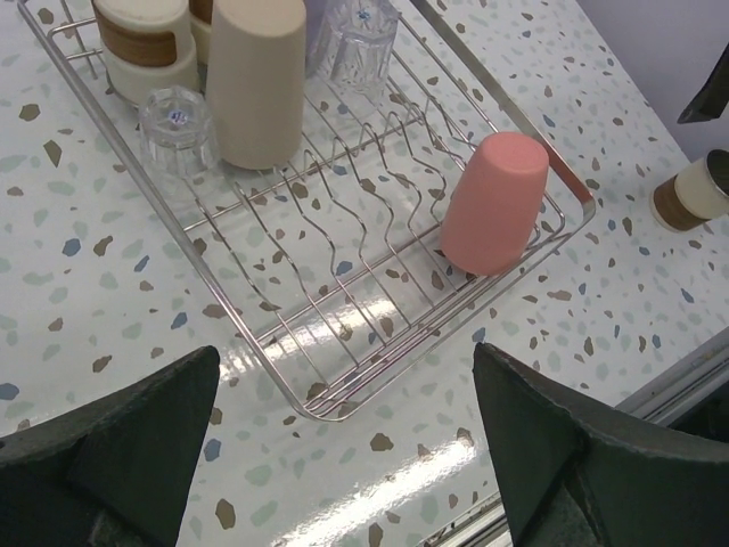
Operator: How far do I shift left or right to line up with the dish rack at 314,251?
a: right by 4.3 centimetres b: left by 4.3 centimetres
Robot: b
Operator: Should you shift left or right to be lined up with the salmon-pink cup at 492,213?
a: left b: right
Robot: b
Operator: What distance is the beige tumbler at 254,90 from the robot's fingertips?
a: 35.4 centimetres b: 24.7 centimetres
Robot: b
Operator: How far is it, along the gripper's heading, from the fingertips to the salmon-pink cup at 492,213?
a: 7.9 centimetres b: 18.5 centimetres c: 28.2 centimetres d: 12.1 centimetres
Robot: b
Operator: what's the forward distance to the dish rack at 314,251 from the fingertips along the gripper's axis
a: 40.7 centimetres b: 21.3 centimetres
Robot: b
